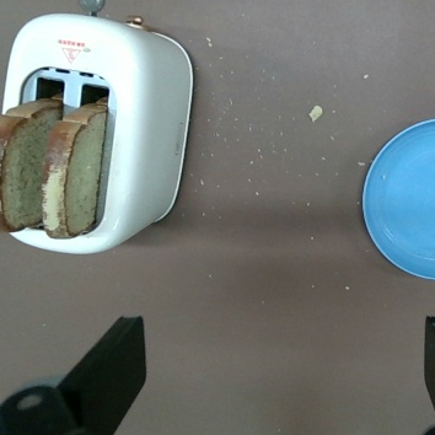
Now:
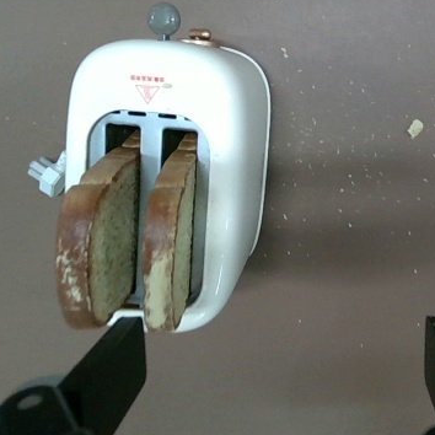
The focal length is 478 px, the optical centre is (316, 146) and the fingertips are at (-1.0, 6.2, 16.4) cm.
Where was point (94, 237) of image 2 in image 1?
[8, 154]
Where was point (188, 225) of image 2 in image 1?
[95, 161]
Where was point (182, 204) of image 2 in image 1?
[81, 136]
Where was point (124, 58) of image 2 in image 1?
[54, 26]
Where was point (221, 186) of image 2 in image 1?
[125, 133]
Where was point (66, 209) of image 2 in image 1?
out of view
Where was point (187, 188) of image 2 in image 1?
[91, 128]
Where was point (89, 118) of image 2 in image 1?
[23, 72]
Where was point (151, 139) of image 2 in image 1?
[73, 92]
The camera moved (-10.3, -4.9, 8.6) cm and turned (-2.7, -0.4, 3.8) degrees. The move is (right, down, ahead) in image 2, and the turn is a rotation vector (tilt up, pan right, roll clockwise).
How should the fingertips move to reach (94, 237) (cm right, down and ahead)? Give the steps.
Match in image 1: (8, 154)
Lens distortion: small
Without the rotation = (8, 154) rotated by (2.7, 0.4, -3.8) degrees = (13, 152)
Shift in y = 152 − 237 = -85 px
Pixels from centre = 152 − 146 = 6 px
Depth = (focal length × move down − pixels from centre × move ahead) ÷ shift = (478 × (-4.9) − 6 × 8.6) ÷ (-85) = (-2342.2 − 51.6) ÷ (-85) = -2393.8 ÷ (-85) = 28.2 cm
Right of the camera ≈ -13.2 cm
Down from the camera ≈ 5.4 cm
From the fingertips = (right, down, depth) − fingertips = (-13.2, 5.4, 28.2) − (-1.0, 6.2, 16.4) = (-12.2, -0.8, 11.8) cm
If I closed now, would that point be between the fingertips? no
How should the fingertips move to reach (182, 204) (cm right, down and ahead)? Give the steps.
Match in image 1: (81, 136)
Lens distortion: small
Without the rotation = (81, 136) rotated by (2.7, 0.4, -3.8) degrees = (84, 129)
Shift in x = 84 − 182 = -98 px
Pixels from centre = 84 − 316 = -232 px
Depth = (focal length × move right − pixels from centre × move ahead) ÷ shift = (478 × (-10.3) − (-232) × 8.6) ÷ (-98) = (-4923.4 − (-1995.2)) ÷ (-98) = -2928.2 ÷ (-98) = 29.9 cm
Right of the camera = (x − centre x) × depth ÷ focal length = (182 − 316) × 29.9 ÷ 478 = -8.4 cm
Down from the camera = (y − centre y) × depth ÷ focal length = (204 − 146) × 29.9 ÷ 478 = 3.6 cm
From the fingertips = (right, down, depth) − fingertips = (-8.4, 3.6, 29.9) − (-1.0, 6.2, 16.4) = (-7.4, -2.6, 13.5) cm
If I closed now, would that point be between the fingertips? no
